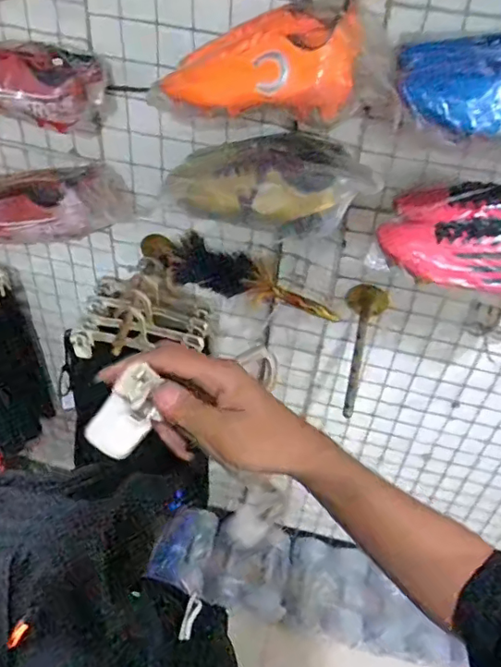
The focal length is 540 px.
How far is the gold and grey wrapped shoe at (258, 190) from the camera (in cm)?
75.8
